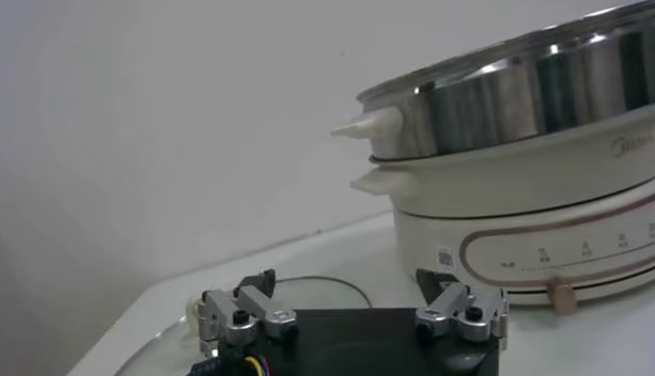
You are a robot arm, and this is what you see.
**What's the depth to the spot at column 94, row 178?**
640 mm

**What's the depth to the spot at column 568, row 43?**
238 mm

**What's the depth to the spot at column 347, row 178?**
706 mm

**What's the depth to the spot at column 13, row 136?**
609 mm

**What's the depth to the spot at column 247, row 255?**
689 mm

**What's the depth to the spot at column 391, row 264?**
476 mm

